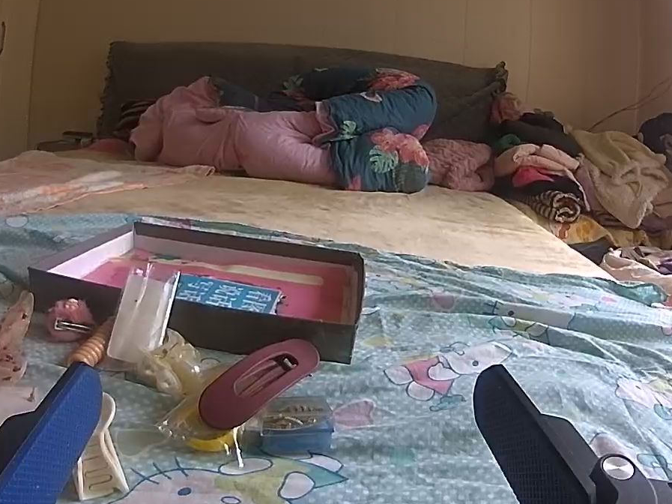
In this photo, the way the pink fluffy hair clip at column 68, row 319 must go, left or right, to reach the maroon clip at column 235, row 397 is right.
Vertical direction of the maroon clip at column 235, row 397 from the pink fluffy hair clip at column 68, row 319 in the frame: down
